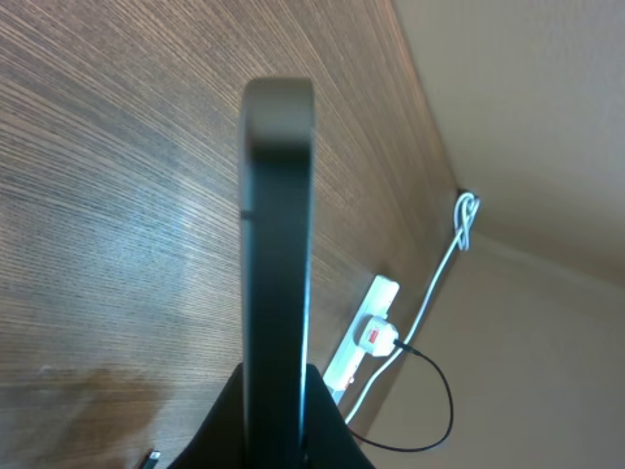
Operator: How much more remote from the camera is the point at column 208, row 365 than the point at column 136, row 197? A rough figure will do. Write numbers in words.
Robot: twelve centimetres
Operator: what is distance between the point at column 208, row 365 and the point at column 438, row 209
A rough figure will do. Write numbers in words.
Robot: fifty-one centimetres
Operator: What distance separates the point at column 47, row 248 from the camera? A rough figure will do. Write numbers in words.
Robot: twenty-two centimetres
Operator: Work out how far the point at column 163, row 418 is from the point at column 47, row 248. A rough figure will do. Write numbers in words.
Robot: twenty centimetres
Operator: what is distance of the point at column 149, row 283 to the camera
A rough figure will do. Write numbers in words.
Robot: twenty-eight centimetres
